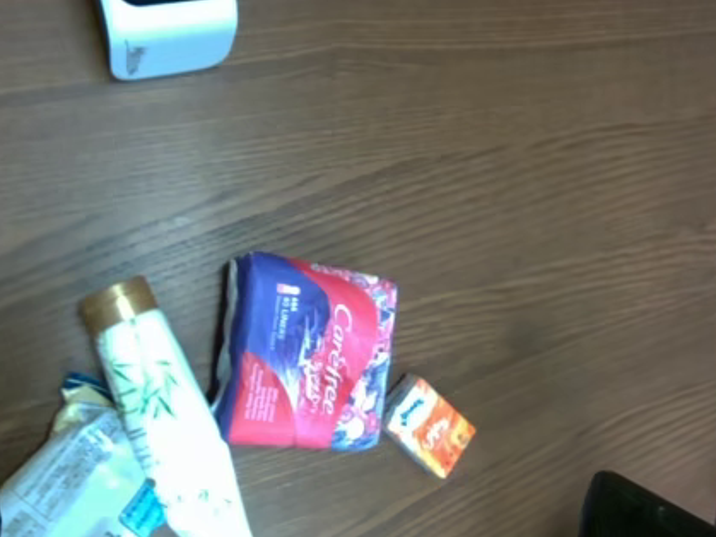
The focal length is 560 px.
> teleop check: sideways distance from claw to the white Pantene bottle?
6.5 cm to the left
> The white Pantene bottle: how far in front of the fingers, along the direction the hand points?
21.5 cm
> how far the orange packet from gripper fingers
39.0 cm
